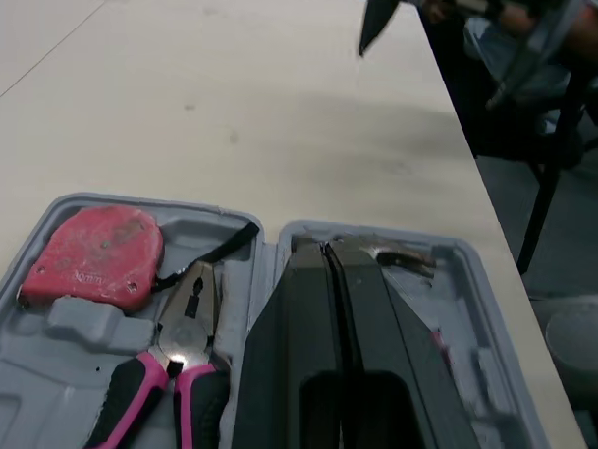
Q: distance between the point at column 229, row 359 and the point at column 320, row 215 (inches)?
~5.1 inches
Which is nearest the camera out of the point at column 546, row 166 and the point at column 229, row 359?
the point at column 229, row 359
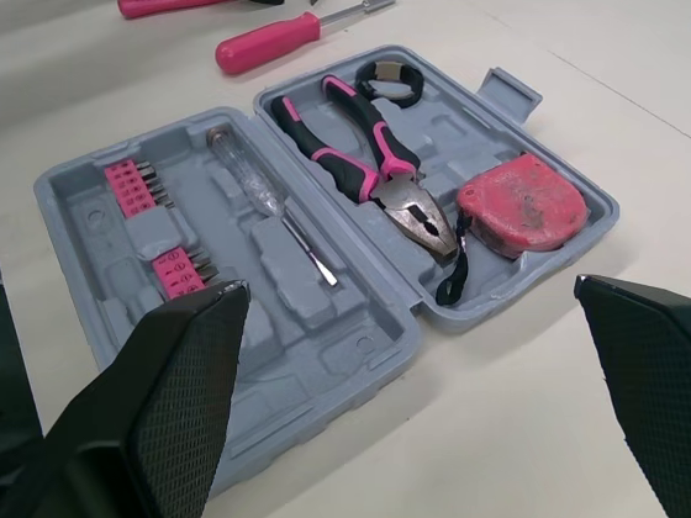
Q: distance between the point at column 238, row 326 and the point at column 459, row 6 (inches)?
~17.0 inches
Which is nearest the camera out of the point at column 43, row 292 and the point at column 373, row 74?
the point at column 43, row 292
